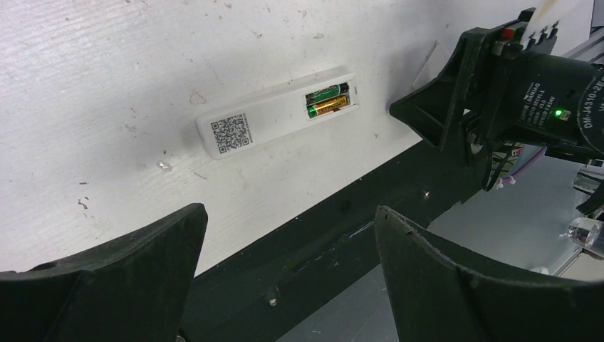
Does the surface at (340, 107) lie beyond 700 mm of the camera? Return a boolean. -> false
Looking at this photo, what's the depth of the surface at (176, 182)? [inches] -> around 10.0 in
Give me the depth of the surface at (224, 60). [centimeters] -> around 24.5 cm
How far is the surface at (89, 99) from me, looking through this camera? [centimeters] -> around 21.0 cm
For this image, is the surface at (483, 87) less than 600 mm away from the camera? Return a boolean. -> true
